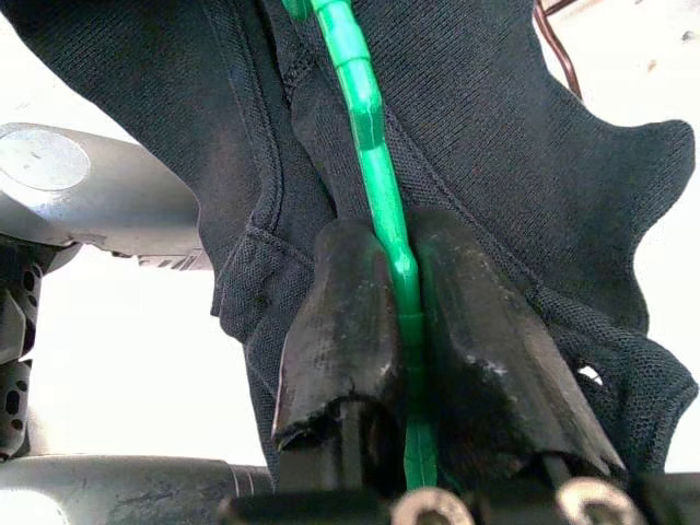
* **farther item, the surface at x=339, y=268 vs the surface at x=243, y=123:** the surface at x=243, y=123
* **lens-to-surface at x=669, y=477 distance:** 0.062 metres
* **the surface at x=315, y=336 vs the surface at x=225, y=275 nearer camera:** the surface at x=315, y=336
* **the surface at x=85, y=18 depth (from camera):** 0.129 metres
